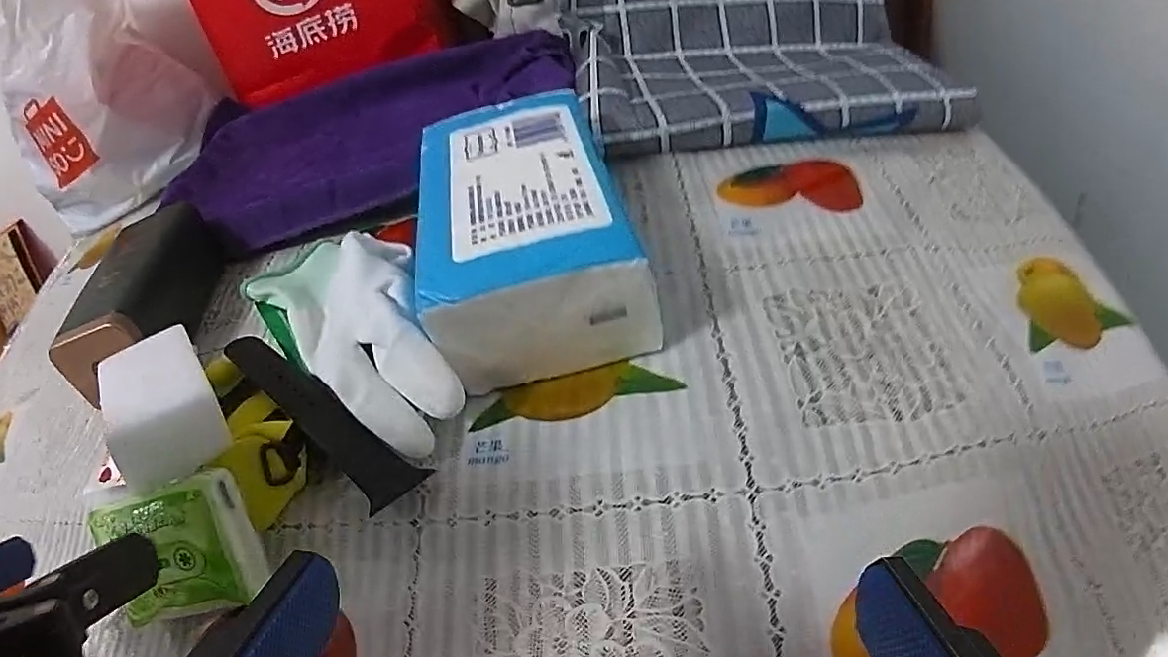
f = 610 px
If the wrist turned the camera toward the purple towel at x=329, y=154, would it be turning left or right?
A: right B: left

B: left

With pixel x increasing to the right, is the white sponge block at x=164, y=426's x-coordinate minus the image centre's x negative or positive?
A: positive B: negative

B: negative

